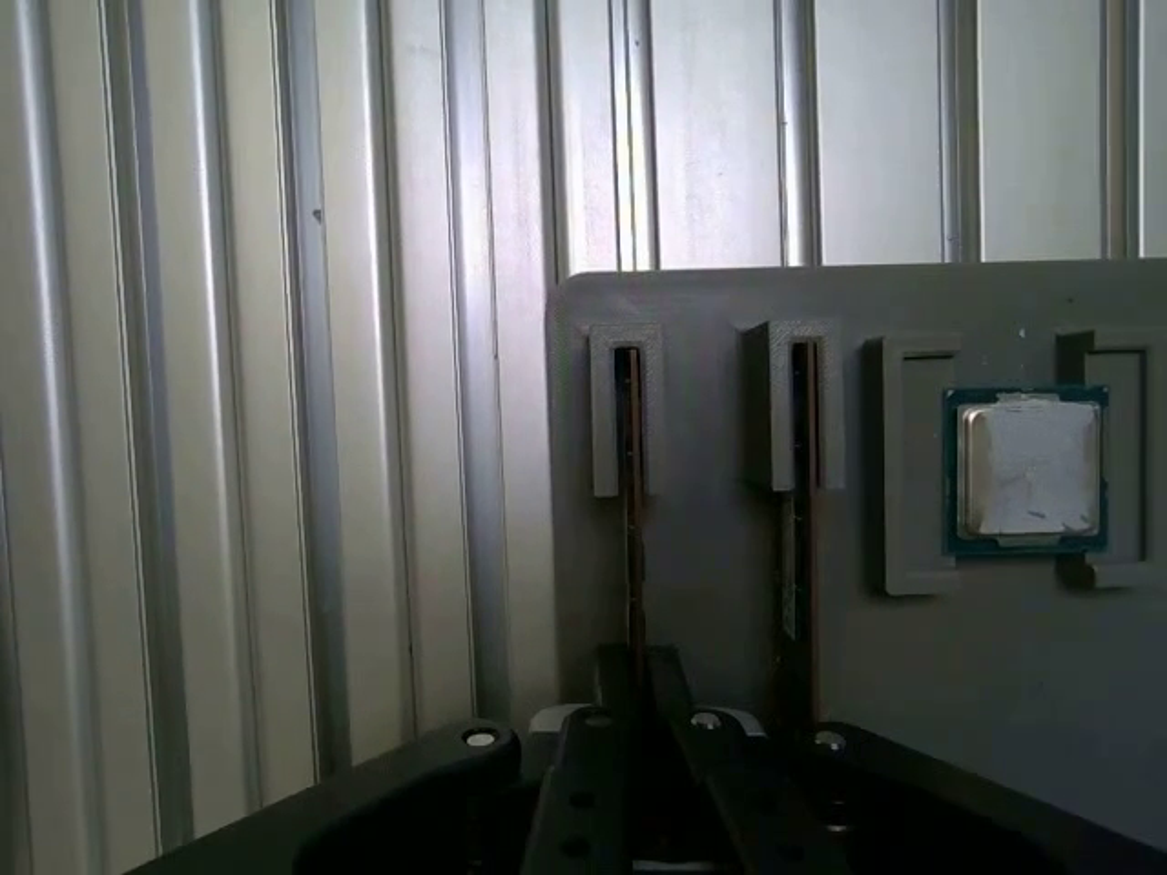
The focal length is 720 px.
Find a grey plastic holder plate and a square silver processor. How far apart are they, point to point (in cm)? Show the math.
Grey plastic holder plate: pixel (1018, 673), depth ≈ 17.0 cm
Square silver processor: pixel (1027, 447), depth ≈ 15.6 cm
Offset across the image ≈ 5.4 cm
Depth offset = 17.0 - 15.6 = 1.4 cm
Total distance = √(offset across the image² + depth offset²) = √(5.4² + 1.4²) = 5.6 cm
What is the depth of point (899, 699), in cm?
16.9
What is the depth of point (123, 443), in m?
0.17
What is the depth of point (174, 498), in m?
0.17
